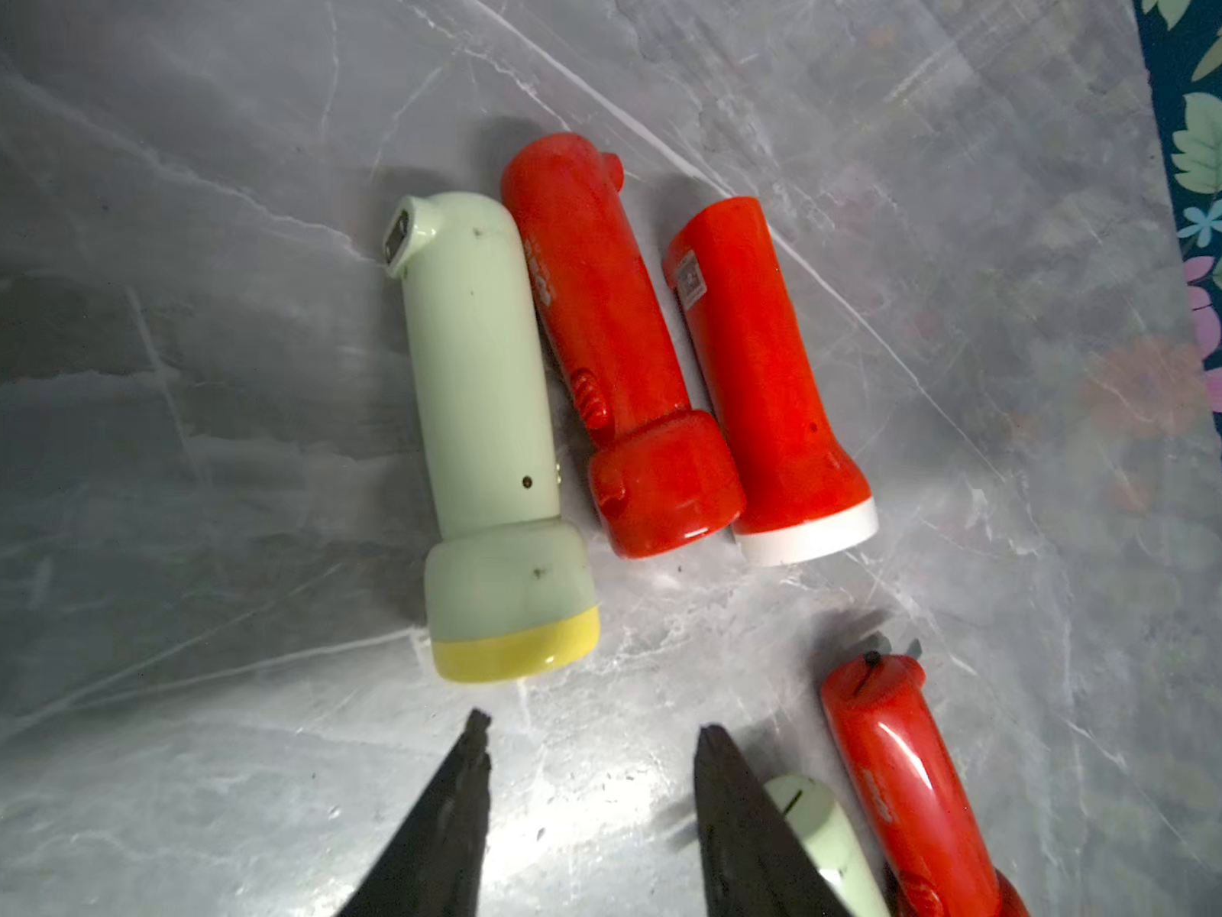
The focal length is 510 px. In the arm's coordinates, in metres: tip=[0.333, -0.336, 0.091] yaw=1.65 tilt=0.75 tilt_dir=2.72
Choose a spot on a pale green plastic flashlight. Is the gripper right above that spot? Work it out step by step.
Pale green plastic flashlight: pixel (506, 575)
Where the gripper would land: (506, 672)
Error right in the image ≈ -0.012 m
Error up in the image ≈ 0.029 m
Image right, in the arm's axes = (cos(yaw), sin(yaw)) = (cos(1.65), sin(1.65)) = (-0.079, 0.997)
Image up, in the arm's axes = (-sin(yaw), cos(yaw)) = (-0.997, -0.079)
Move = error right × image right + error up × image up = -0.012 × (-0.079, 0.997) + 0.029 × (-0.997, -0.079) = (-0.028, -0.014) m
Target = tip + move = (0.333, -0.336) + (-0.028, -0.014) = (0.305, -0.350) m
Distance to move = √((-0.028)² + (-0.014)²) = 0.031 m
Lined up (within 0.02 m)? 0.031 ≥ 0.02, so no
